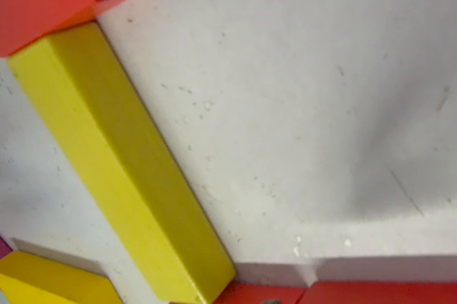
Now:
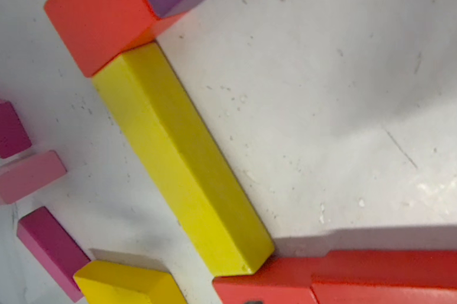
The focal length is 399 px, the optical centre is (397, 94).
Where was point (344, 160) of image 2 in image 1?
[331, 193]
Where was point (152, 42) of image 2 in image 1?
[90, 22]
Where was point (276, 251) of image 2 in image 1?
[237, 277]
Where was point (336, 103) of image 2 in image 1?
[329, 129]
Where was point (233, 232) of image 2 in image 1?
[185, 257]
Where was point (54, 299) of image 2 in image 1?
out of view
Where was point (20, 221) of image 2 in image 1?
out of view
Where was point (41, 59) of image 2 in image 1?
out of view
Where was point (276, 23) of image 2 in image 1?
[258, 22]
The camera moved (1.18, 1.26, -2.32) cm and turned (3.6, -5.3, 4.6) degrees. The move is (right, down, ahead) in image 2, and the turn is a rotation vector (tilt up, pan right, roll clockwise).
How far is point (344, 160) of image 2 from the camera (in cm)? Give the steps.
Same point in image 1: (331, 193)
Lens distortion: small, but non-square pixels can throw off triangulation
Depth by eye ≈ 12.9 cm
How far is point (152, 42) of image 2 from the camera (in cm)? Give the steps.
Same point in image 1: (90, 22)
Lens distortion: small, but non-square pixels can throw off triangulation
Depth by eye ≈ 14.6 cm
